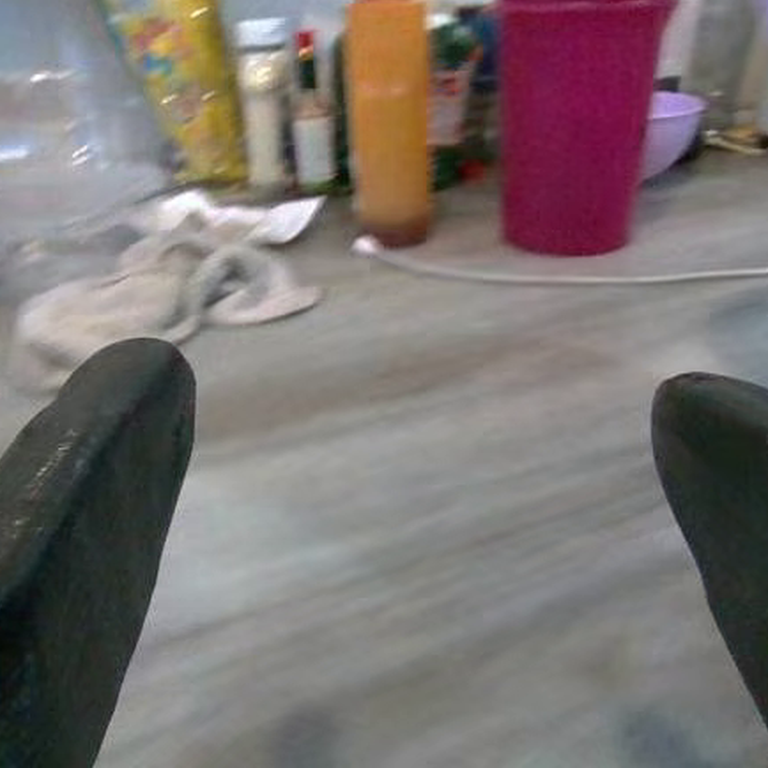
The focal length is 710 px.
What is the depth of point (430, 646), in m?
0.19
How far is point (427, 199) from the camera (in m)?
0.47
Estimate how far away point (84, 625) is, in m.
0.07
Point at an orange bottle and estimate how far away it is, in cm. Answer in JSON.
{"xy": [386, 105], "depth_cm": 43.2}
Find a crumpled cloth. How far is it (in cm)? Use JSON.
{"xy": [156, 291], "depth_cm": 36.3}
